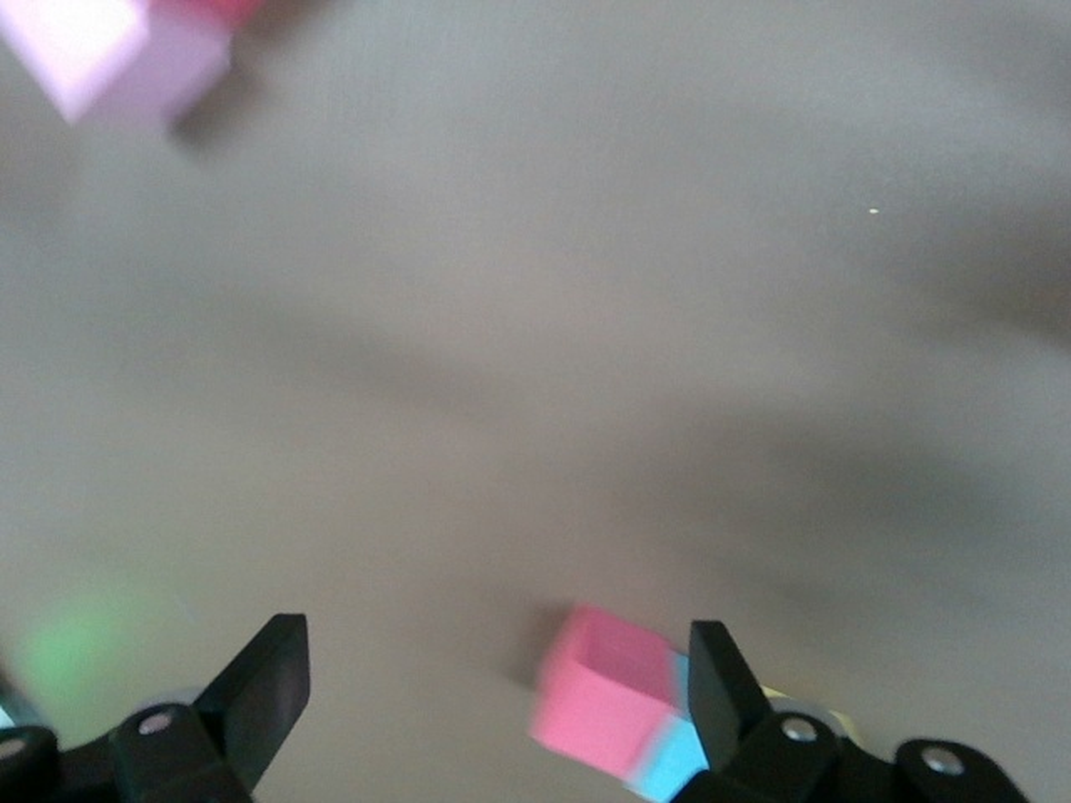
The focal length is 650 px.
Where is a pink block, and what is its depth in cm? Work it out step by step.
Location: (608, 698)
Endpoints: (577, 758), (634, 626)
Span in pixels = √((634 - 577)² + (758 - 626)²) = 144 px
Physical span ≈ 8.3 cm
Depth = focal length · physical span / span in pixels = 650 · 8.3 / 144 = 37.5 cm
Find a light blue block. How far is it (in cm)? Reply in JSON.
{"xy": [675, 760], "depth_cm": 37.3}
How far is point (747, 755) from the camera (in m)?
0.100
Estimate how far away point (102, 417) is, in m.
0.408
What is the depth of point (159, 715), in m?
0.106
